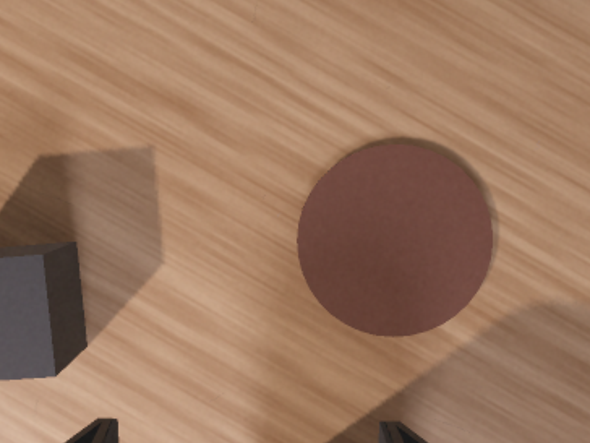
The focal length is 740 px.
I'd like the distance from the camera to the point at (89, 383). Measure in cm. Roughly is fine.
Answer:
36 cm
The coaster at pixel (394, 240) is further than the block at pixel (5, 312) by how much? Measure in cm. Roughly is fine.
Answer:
5 cm
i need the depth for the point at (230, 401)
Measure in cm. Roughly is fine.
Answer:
36 cm
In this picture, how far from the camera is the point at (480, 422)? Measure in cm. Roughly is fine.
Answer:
36 cm
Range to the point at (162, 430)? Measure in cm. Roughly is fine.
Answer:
36 cm
